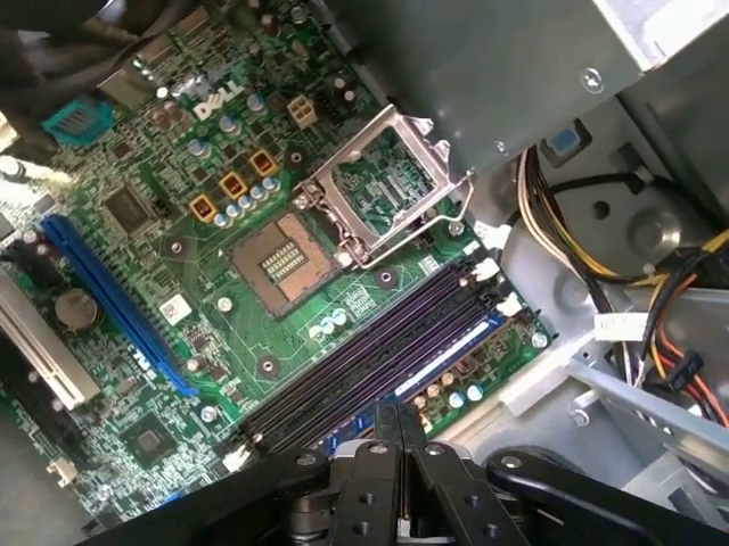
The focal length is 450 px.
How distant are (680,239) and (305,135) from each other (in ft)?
0.68

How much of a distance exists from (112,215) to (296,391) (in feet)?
0.41

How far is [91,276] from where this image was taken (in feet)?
0.71

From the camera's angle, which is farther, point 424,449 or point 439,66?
point 439,66

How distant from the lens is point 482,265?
0.699 feet

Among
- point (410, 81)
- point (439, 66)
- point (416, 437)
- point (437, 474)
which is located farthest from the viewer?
point (410, 81)

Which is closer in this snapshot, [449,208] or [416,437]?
[416,437]

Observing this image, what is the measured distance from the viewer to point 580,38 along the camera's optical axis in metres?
0.10

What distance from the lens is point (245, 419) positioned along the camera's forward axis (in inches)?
8.78

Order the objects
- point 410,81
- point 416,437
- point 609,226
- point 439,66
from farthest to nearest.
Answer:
point 609,226 → point 410,81 → point 439,66 → point 416,437

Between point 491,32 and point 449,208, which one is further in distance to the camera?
point 449,208

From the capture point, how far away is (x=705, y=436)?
0.14m

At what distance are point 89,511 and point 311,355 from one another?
0.14 m

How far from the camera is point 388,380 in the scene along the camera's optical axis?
22.4cm

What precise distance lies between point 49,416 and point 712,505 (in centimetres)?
30.7

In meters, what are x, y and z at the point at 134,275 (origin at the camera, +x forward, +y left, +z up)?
(0.224, 0.115, 0.001)

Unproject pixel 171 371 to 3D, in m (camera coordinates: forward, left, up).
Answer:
(0.219, 0.095, -0.045)

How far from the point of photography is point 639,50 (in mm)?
86

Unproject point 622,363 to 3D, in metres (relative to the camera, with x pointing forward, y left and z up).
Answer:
(0.228, -0.131, -0.044)

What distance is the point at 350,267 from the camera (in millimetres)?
226

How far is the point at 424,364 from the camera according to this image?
8.81 inches

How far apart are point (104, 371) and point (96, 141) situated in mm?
115

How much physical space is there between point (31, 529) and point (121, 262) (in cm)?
12.7
